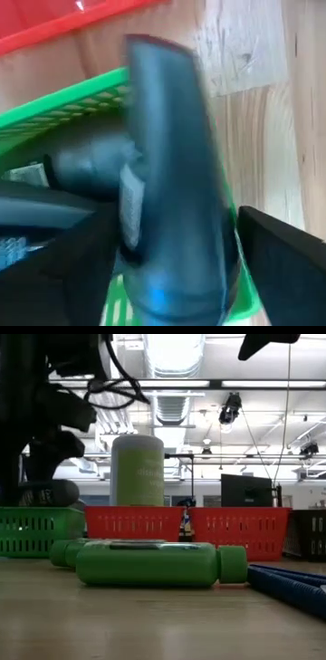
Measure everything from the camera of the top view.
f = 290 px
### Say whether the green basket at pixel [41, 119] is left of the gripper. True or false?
True.

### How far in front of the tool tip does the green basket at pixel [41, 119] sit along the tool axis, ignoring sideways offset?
Something like 15 mm.

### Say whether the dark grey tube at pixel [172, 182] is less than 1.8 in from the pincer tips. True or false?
True.

